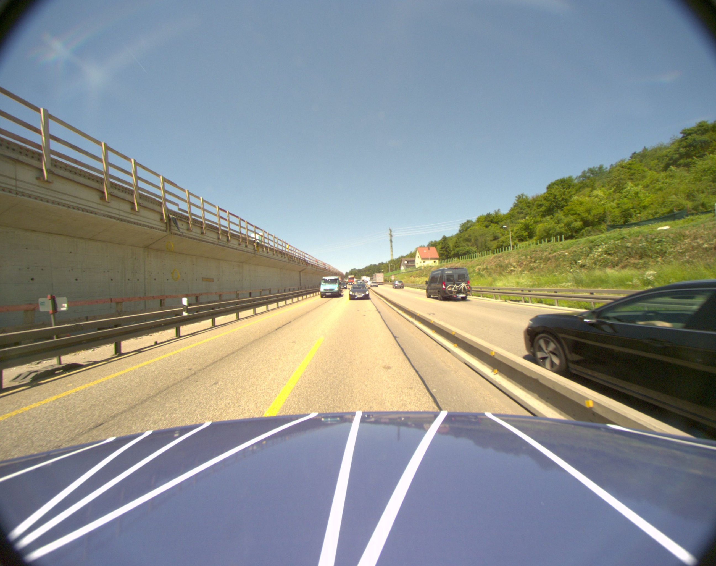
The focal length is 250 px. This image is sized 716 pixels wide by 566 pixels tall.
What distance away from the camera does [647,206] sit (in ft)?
142

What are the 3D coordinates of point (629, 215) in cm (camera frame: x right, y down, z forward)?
(4591, -1189, 4271)

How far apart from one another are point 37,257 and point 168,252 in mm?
3907

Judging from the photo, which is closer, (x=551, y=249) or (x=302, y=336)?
(x=302, y=336)

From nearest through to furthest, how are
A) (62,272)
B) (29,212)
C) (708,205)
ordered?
(29,212) < (62,272) < (708,205)

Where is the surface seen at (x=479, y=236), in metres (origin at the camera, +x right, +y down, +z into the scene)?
(36.26, -14.95, 76.19)

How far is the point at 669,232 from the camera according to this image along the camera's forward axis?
74.9 ft

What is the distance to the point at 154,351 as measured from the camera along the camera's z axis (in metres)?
6.85

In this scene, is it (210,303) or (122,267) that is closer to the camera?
(122,267)

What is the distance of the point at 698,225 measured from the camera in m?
21.4

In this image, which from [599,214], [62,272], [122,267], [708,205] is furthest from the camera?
[599,214]

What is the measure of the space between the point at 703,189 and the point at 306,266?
57.3 m

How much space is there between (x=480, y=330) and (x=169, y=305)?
14240 mm

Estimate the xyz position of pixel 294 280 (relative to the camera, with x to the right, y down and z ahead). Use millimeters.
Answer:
(-9496, -850, 37029)

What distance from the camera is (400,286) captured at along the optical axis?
4769 cm

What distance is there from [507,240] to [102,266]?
229 feet

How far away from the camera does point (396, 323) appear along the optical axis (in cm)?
1001

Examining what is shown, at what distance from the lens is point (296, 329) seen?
9327 mm

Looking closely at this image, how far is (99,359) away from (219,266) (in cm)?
1200

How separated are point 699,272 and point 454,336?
23338mm

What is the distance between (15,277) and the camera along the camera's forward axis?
7078 mm

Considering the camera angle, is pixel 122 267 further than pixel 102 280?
Yes

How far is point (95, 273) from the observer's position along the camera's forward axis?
9233 mm
